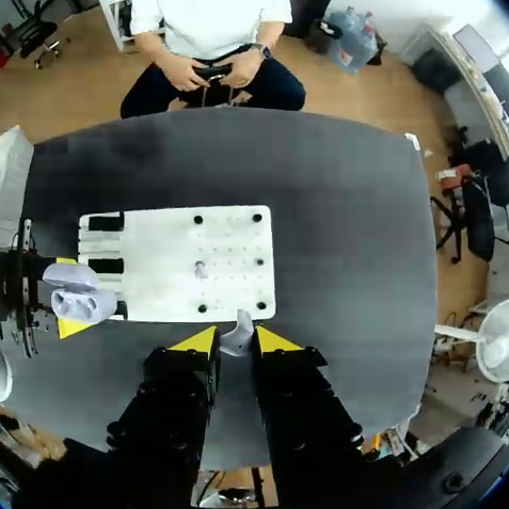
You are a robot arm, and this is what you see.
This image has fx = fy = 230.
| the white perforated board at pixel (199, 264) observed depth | 0.28 m. |
